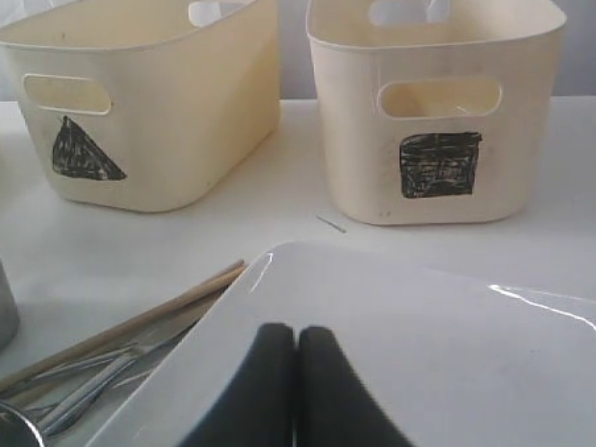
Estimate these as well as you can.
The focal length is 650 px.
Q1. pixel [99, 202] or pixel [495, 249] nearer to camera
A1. Pixel [495, 249].

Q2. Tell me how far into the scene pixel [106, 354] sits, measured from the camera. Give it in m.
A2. Approx. 0.376 m.

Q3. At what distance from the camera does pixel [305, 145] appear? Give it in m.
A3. Approx. 0.615 m.

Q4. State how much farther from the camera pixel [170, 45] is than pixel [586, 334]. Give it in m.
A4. Approx. 0.092 m.

